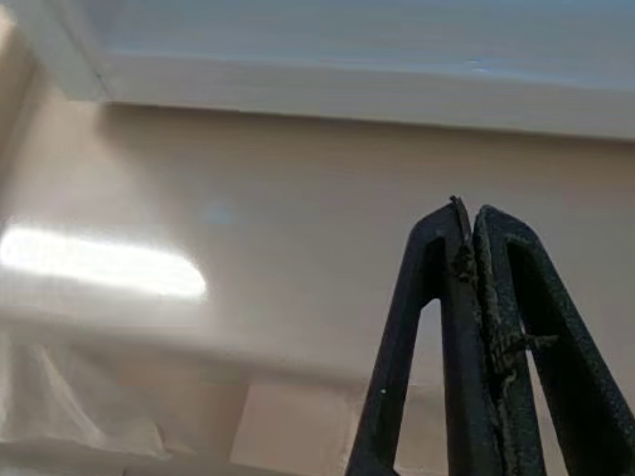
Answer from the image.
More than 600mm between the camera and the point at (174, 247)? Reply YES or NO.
NO

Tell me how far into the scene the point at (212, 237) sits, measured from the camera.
358mm

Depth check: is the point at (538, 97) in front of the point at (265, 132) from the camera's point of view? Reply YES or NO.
YES

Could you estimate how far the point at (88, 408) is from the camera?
817mm

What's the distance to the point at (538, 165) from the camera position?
348mm

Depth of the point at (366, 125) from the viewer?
370mm

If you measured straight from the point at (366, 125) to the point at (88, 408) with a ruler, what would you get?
554mm

